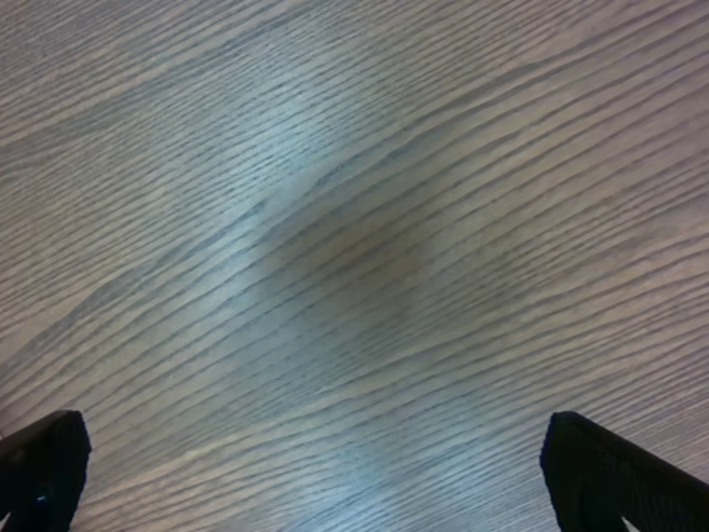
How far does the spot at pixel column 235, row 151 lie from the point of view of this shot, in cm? 27.0
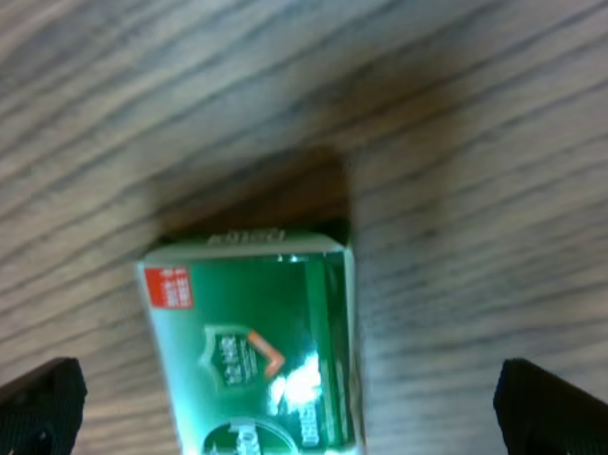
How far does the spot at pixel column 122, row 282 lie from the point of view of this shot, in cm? 13.8
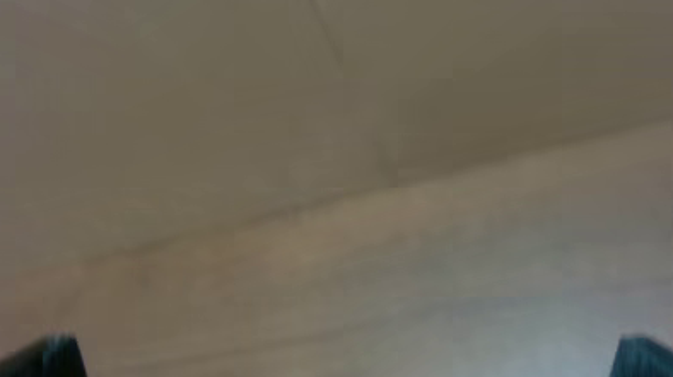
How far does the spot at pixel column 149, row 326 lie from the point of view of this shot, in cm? 64.5
